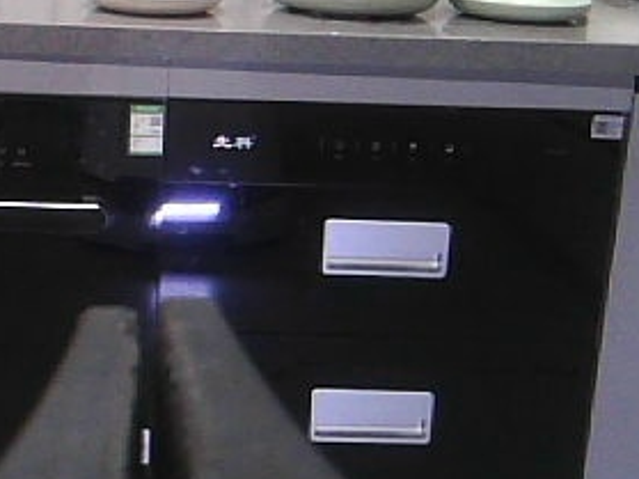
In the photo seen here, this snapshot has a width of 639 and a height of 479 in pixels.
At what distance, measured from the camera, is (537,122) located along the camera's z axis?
4.825 ft

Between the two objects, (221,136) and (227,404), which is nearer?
(227,404)

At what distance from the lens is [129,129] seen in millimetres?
1372

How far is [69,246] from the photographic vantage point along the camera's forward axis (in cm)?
140.3

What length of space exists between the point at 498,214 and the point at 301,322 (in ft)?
0.934

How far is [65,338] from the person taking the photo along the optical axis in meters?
1.441

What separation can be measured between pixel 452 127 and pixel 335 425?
42.4 centimetres

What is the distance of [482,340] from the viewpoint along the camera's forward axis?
156.1 centimetres

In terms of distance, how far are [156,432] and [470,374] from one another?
4.892 feet

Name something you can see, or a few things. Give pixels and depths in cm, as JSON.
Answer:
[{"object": "shallow pale-green plate", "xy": [518, 8], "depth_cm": 153.6}]

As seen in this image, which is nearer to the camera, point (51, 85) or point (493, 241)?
point (51, 85)

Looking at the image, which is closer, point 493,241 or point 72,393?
point 72,393

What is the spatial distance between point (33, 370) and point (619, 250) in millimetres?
763

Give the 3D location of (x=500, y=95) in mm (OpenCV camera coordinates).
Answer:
(222, -180, 1451)

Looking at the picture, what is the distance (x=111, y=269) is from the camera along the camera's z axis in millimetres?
1424

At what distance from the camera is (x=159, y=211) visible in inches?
55.67

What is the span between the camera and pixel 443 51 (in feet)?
4.598

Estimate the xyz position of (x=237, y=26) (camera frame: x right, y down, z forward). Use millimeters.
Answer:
(-98, -262, 1390)
